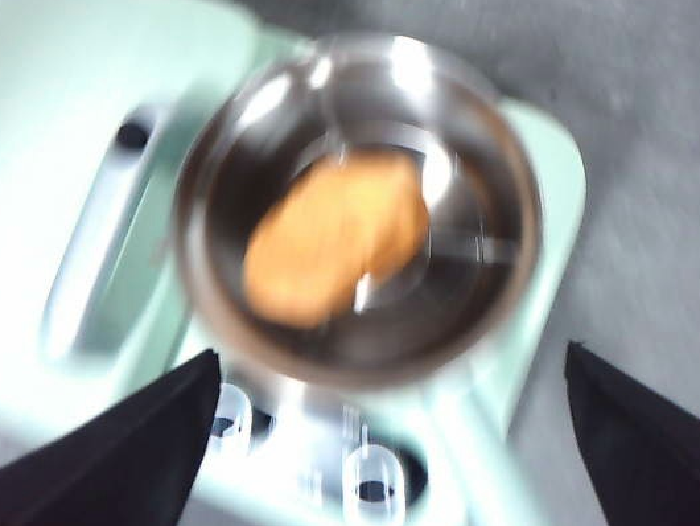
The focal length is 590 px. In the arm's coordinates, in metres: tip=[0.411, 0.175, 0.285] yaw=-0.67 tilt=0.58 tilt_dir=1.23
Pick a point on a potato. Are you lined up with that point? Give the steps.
Potato: pixel (337, 235)
Spot straight below the gripper: (450, 351)
Gap right in the image ≈ -0.045 m
Gap up in the image ≈ 0.046 m
Image right, in the arm's axes = (cos(yaw), sin(yaw)) = (cos(-0.67), sin(-0.67)) = (0.784, -0.621)
Image up, in the arm's axes = (-sin(yaw), cos(yaw)) = (0.621, 0.784)
Move = gap right · image right + gap up · image up = -0.045 · (0.784, -0.621) + 0.046 · (0.621, 0.784) = (-0.007, 0.064) m
New position = tip + move = (0.411, 0.175) + (-0.007, 0.064) = (0.404, 0.239) m
Length of the move = √((-0.007)² + 0.064²) = 0.064 m
Lined up (within 0.02 m)? 0.064 ≥ 0.02, so no
